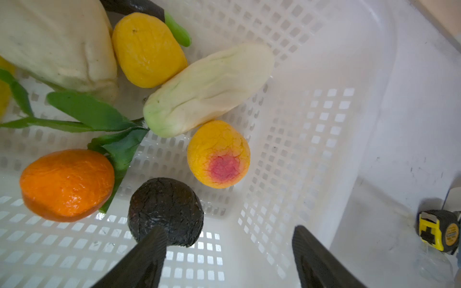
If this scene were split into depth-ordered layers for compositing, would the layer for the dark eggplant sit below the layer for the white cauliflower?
yes
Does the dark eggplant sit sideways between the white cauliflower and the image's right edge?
yes
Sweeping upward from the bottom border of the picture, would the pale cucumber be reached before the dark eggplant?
no
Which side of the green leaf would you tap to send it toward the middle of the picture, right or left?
left
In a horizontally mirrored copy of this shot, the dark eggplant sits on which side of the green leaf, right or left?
left
